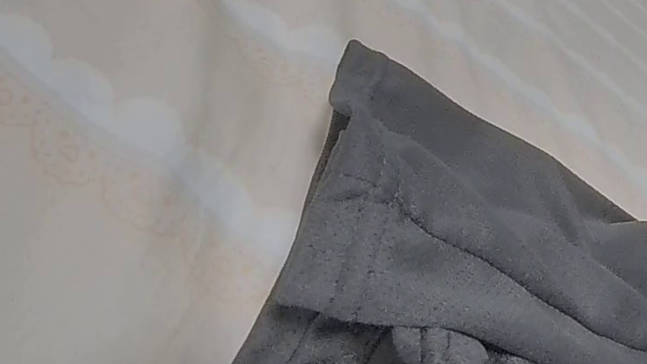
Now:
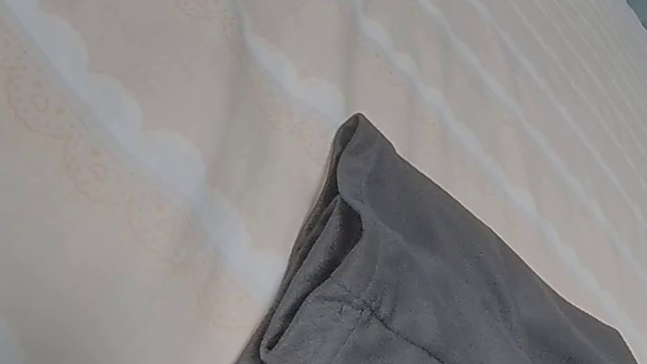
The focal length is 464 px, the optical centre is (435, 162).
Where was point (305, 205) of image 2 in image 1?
[313, 153]
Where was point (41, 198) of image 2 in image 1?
[7, 187]
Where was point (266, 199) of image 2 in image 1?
[265, 154]
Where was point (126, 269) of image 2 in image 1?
[104, 248]
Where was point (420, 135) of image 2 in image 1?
[442, 70]
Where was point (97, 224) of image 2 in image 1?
[69, 204]
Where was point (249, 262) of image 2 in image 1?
[251, 223]
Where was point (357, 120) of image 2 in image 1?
[352, 45]
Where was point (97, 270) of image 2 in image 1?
[71, 252]
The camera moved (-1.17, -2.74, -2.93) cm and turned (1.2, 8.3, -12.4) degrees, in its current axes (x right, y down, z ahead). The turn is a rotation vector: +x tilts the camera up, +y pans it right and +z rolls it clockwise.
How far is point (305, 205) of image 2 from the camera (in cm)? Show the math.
Match in image 1: (313, 153)
Lens distortion: small
With the camera's turn undone = (313, 153) rotated by (-1.2, -8.3, 12.4) degrees = (242, 128)
Shift in y = 128 - 205 = -77 px
Pixels from centre = 128 - 162 = -34 px
Depth = (focal length · move down - pixels from centre · move ahead) / shift = (464 · (-2.74) - (-34) · (-2.93)) / (-77) = (-1271.36 - 99.62) / (-77) = -1370.98 / (-77) = 17.8 cm
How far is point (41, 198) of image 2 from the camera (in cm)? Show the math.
Match in image 1: (7, 187)
Lens distortion: too large to triangulate
Depth ≈ 10.7 cm
